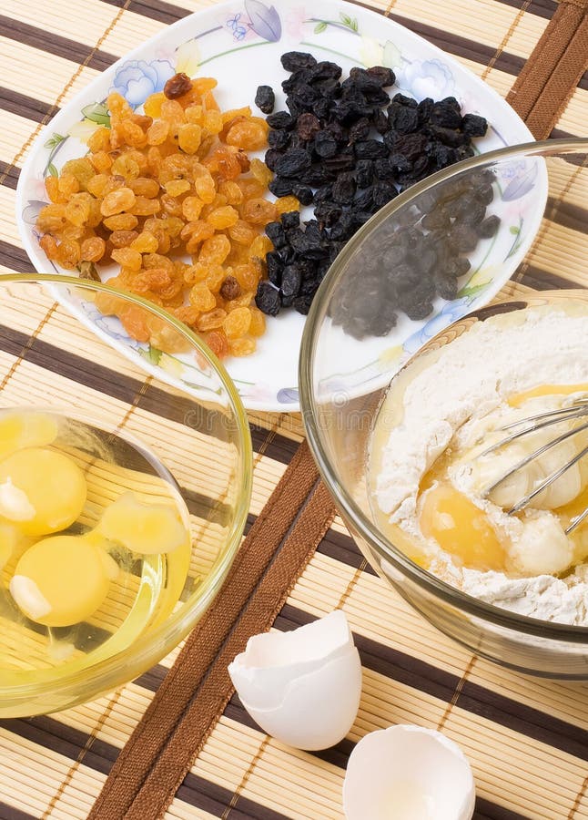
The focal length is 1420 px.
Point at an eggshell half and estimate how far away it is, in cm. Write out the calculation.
Location: (288, 659)
Endpoints: (235, 688), (348, 624)
Size in pixels = √((348 − 235)² + (688 − 624)²) = 130 px
True size ≈ 4.5 cm
Distance = focal length × true size ÷ size in pixels = 1420 × 4.5 ÷ 130 = 49.2 cm
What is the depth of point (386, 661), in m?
0.523
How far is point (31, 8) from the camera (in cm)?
64.4
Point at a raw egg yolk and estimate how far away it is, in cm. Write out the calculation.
Location: (60, 580)
Endpoints: (16, 602), (104, 560)
Size in pixels = √((104 − 16)² + (602 − 560)²) = 98 px
True size ≈ 3.5 cm
Distance = focal length × true size ÷ size in pixels = 1420 × 3.5 ÷ 98 = 50.7 cm
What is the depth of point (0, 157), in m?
0.621
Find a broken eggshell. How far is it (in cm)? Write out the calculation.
Location: (301, 682)
Endpoints: (259, 724), (350, 635)
Size in pixels = √((350 − 259)² + (724 − 635)²) = 127 px
True size ≈ 4.4 cm
Distance = focal length × true size ÷ size in pixels = 1420 × 4.4 ÷ 127 = 49.2 cm
